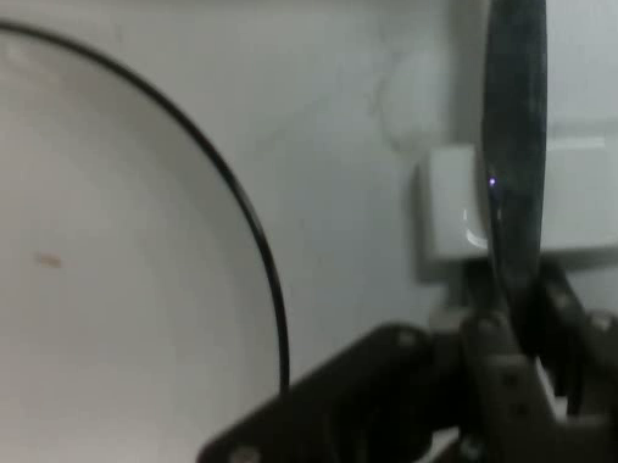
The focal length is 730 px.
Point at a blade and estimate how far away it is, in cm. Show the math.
Location: (516, 60)
Endpoints: (484, 108), (545, 109)
Span in the image = √((545 − 484)² + (109 − 108)²) = 61 px
Actual span ≈ 1.4 cm
Distance = focal length × actual span / span in the image = 730 × 1.4 / 61 = 16.8 cm
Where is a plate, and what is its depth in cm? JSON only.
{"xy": [144, 328], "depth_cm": 19.9}
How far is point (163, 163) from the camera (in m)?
0.206
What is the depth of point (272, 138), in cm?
21.0
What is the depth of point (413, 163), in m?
0.210
